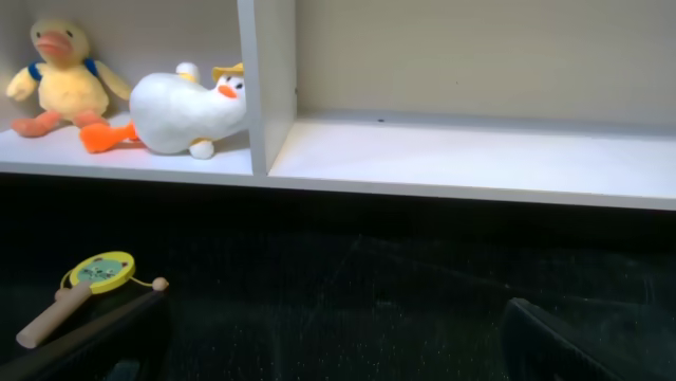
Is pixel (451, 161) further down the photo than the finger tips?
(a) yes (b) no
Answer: (b)
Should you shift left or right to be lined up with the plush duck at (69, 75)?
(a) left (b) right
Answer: (a)
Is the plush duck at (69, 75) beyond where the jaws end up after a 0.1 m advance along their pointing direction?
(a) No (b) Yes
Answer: (b)
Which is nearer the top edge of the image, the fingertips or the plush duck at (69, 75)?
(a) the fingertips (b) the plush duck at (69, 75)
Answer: (b)
